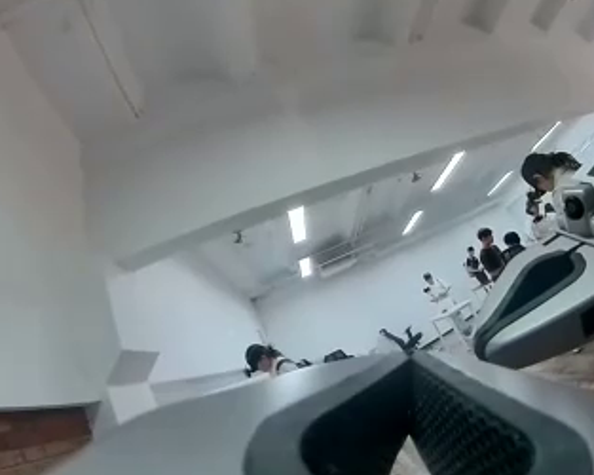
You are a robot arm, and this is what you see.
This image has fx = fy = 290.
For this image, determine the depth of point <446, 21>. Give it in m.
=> 2.279m.
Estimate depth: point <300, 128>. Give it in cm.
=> 198.1cm.
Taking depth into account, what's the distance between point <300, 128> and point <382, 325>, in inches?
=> 179.7in.
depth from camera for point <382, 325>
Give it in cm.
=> 543.1cm.
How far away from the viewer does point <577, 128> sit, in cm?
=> 326.0cm.
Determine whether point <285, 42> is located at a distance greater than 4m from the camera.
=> No.
